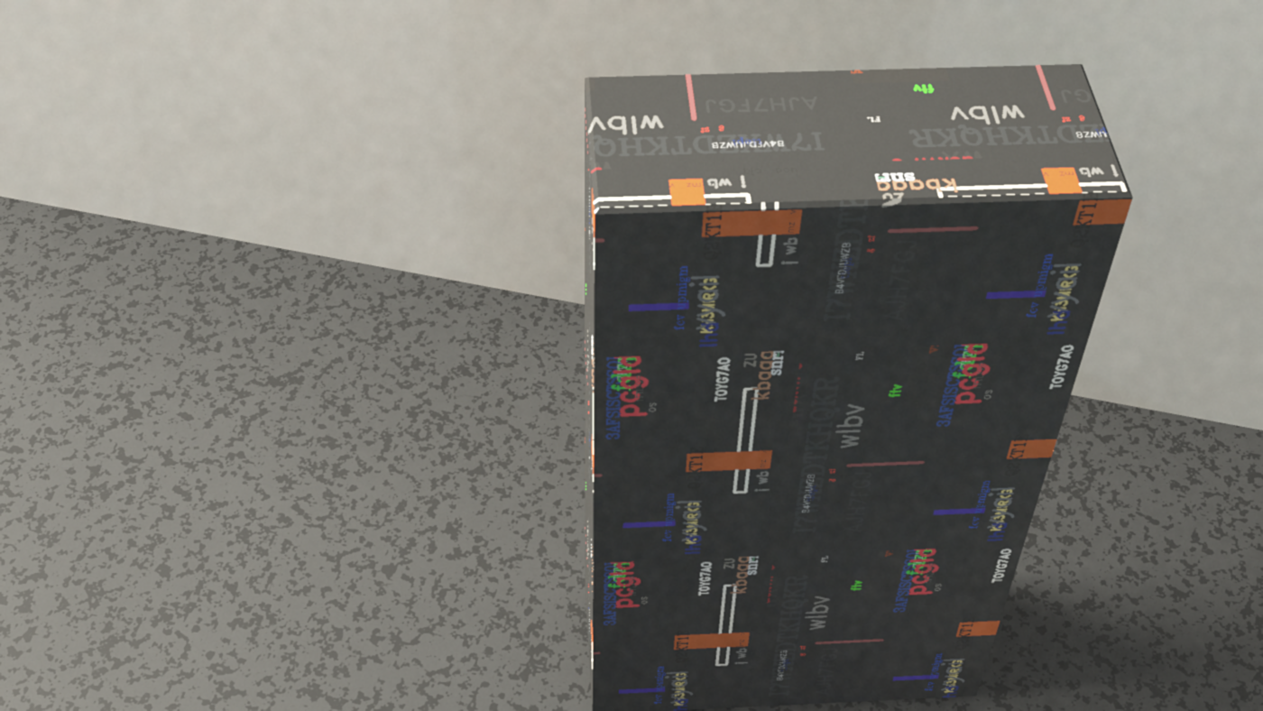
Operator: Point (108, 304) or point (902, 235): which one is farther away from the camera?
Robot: point (108, 304)
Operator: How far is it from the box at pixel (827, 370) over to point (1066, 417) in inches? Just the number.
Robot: 7.0
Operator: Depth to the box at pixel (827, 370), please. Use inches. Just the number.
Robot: 13.1
